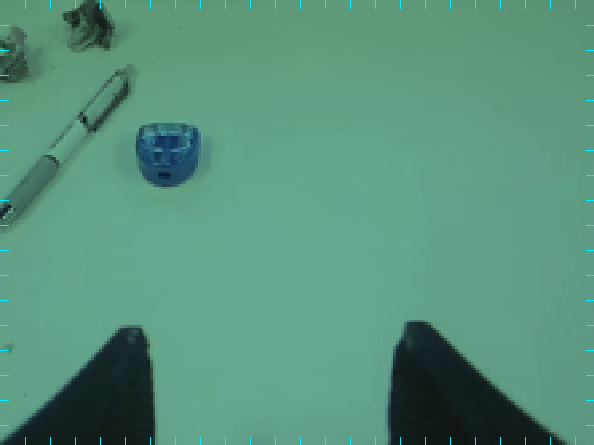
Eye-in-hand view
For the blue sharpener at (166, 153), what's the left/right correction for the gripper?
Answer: Left by 5.4 cm.
